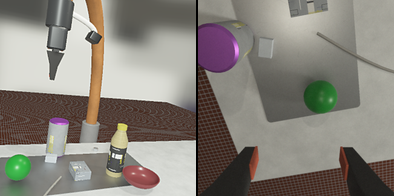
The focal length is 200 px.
<question>How far apart, point to point, are the ball seen at (320, 96) and the can seen at (221, 44), in centimeters? Round it.</question>
<answer>18</answer>
<question>Is the can seen at (221, 44) or is the ball seen at (320, 96) the farther one from the camera?</question>
<answer>ball</answer>
<question>Based on this photo, what's the distance between the spot at (266, 5) and the block seen at (265, 47), in centimeters? Round it.</question>
<answer>7</answer>
